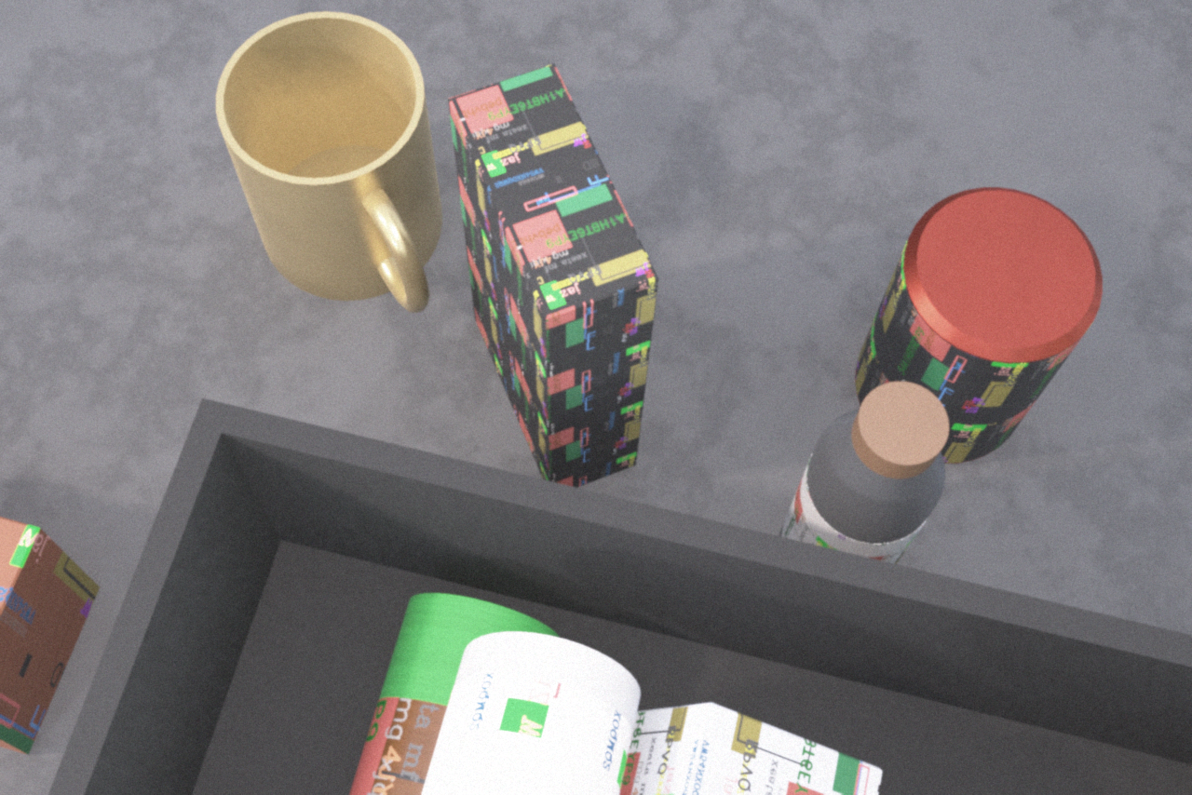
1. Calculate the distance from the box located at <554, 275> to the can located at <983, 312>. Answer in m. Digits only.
0.167
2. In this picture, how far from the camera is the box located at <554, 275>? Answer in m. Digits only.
0.478
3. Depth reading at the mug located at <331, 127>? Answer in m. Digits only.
0.674
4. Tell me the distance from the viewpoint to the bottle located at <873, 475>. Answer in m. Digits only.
0.504
